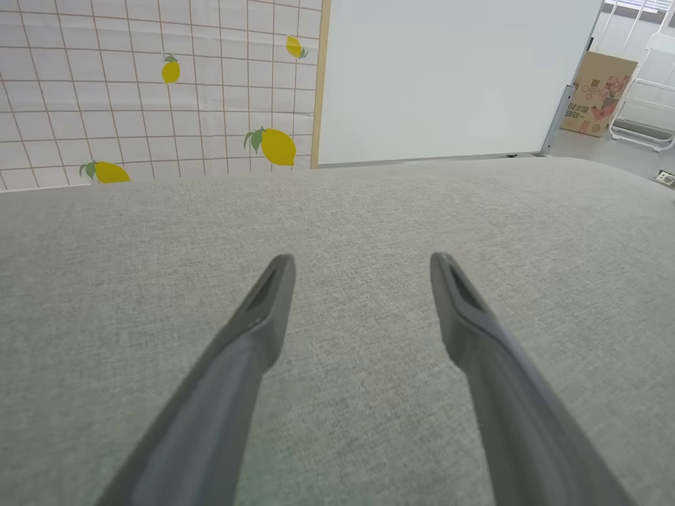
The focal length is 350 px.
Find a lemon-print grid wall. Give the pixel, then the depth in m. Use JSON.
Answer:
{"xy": [110, 91], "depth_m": 0.600}

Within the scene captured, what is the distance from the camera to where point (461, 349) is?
8.1 cm

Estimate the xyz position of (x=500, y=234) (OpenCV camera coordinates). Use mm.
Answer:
(112, -13, 231)

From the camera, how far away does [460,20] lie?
0.959m

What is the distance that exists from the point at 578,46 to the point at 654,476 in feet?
5.346

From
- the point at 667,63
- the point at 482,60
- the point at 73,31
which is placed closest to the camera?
the point at 73,31

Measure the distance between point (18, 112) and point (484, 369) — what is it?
2.617ft

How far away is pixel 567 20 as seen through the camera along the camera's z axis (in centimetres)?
112.7

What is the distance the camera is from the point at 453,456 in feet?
0.357

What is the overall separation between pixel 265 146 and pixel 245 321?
756mm

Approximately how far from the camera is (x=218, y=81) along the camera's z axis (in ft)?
2.173

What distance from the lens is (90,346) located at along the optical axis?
125 mm

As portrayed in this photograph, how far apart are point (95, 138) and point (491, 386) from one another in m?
0.782

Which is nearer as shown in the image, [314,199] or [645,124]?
[314,199]

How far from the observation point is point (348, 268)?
180 millimetres

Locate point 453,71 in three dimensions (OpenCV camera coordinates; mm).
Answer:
(369, -580, 1048)

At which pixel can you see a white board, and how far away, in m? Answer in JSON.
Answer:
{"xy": [448, 77], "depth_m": 1.054}

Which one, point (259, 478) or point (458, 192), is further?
point (458, 192)

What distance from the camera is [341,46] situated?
2.829 ft
